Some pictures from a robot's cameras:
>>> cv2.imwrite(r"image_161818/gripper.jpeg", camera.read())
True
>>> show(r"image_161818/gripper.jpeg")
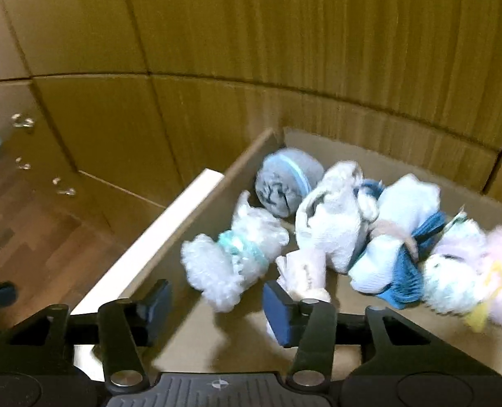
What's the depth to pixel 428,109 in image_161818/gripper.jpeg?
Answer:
The estimated depth of pixel 428,109 in image_161818/gripper.jpeg from the camera is 0.185 meters.
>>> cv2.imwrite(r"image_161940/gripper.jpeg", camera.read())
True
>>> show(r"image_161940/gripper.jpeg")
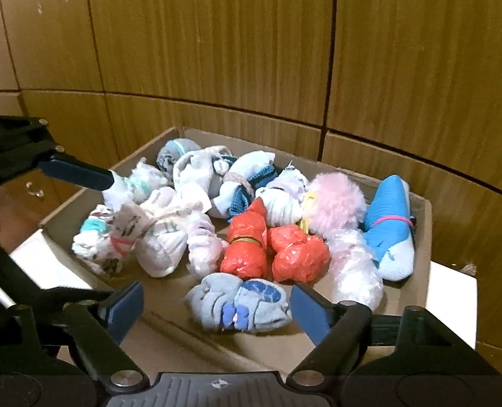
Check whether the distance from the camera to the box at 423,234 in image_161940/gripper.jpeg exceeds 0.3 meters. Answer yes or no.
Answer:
No.
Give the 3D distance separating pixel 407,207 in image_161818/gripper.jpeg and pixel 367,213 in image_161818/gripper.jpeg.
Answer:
The 3D distance between pixel 407,207 in image_161818/gripper.jpeg and pixel 367,213 in image_161818/gripper.jpeg comes to 0.027 meters.
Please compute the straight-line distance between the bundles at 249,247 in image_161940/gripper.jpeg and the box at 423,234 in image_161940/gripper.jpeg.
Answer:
From the bundles at 249,247 in image_161940/gripper.jpeg to the box at 423,234 in image_161940/gripper.jpeg it is 0.153 meters.
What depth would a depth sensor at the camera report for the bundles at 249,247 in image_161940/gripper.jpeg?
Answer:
The bundles at 249,247 in image_161940/gripper.jpeg appears at a camera distance of 0.241 meters.
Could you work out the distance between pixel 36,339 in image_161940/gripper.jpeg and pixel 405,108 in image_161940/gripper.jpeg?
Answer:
As the crow flies, pixel 36,339 in image_161940/gripper.jpeg to pixel 405,108 in image_161940/gripper.jpeg is 0.290 meters.
